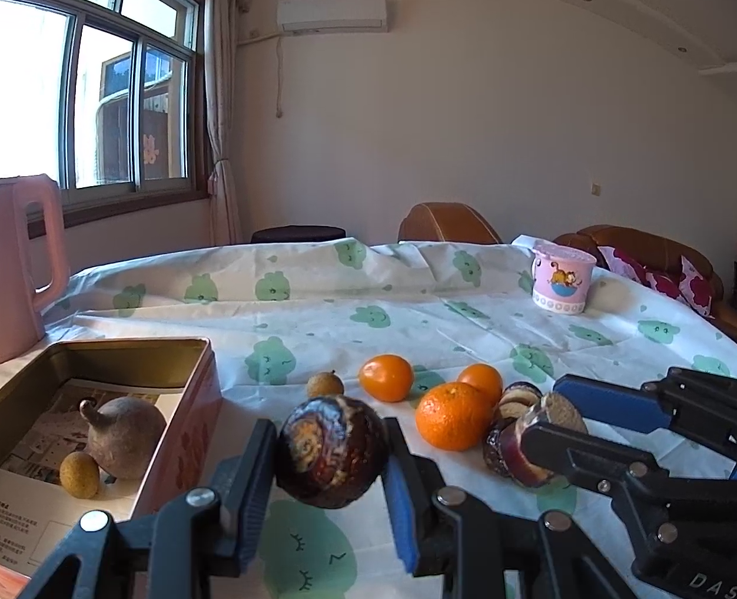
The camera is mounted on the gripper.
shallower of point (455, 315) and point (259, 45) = point (455, 315)
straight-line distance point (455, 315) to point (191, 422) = 1.1 ft
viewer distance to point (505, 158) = 7.9 ft
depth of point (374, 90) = 7.6 ft
